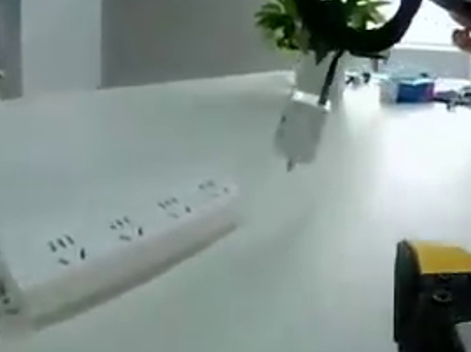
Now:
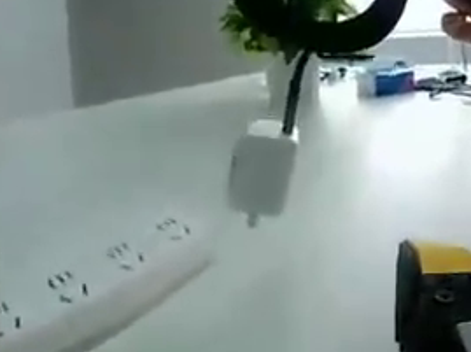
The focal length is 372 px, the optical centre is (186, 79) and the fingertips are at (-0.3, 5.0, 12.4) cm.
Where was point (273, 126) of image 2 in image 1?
[310, 98]
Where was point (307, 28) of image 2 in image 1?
[340, 31]
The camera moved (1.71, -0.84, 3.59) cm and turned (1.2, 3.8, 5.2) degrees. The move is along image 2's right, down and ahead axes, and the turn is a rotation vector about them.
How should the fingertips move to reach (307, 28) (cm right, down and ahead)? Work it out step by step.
Match in image 1: (340, 31)
Lens distortion: too large to triangulate
Estimated depth ≈ 17.2 cm
Right of the camera ≈ 5.8 cm
Down from the camera ≈ -2.4 cm
Offset = (right, down, depth) - fingertips = (5.8, -2.4, 17.2) - (-0.3, 5.0, 12.4) = (6.1, -7.4, 4.8) cm
If I closed now, would that point be between the fingertips? no
